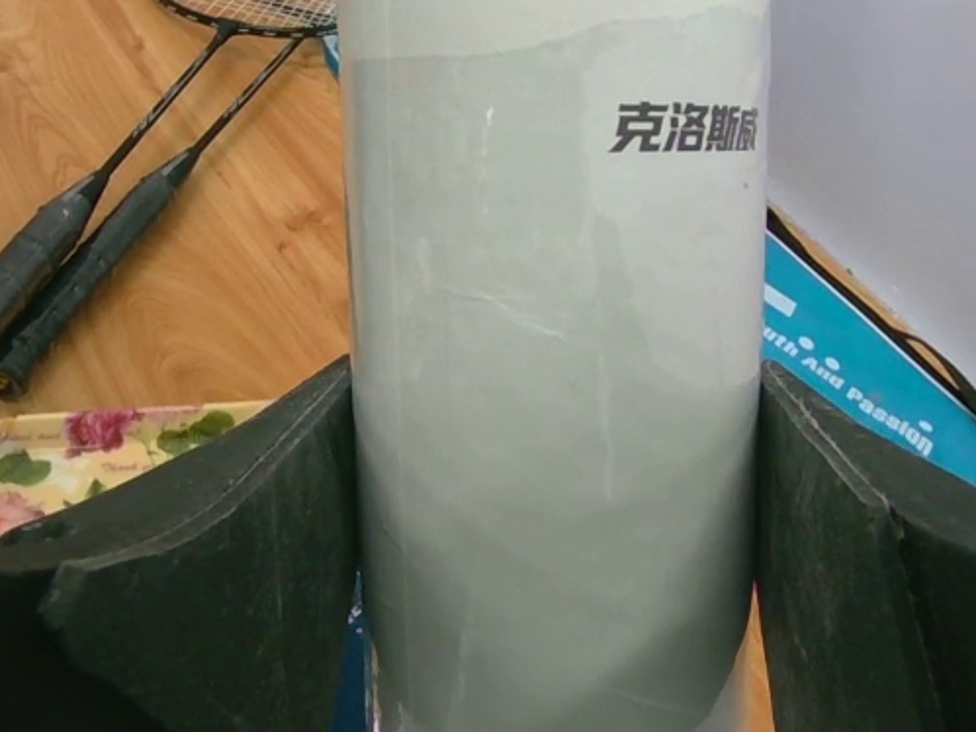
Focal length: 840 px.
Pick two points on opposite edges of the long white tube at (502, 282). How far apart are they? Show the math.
Physical size ≈ 5.4 cm
Endpoints: (348, 277), (763, 293)
Size in the image = √((763 - 348)² + (293 - 277)²) = 415 px
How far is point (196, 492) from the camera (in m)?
0.088
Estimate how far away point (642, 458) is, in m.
0.101
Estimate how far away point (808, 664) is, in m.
0.101
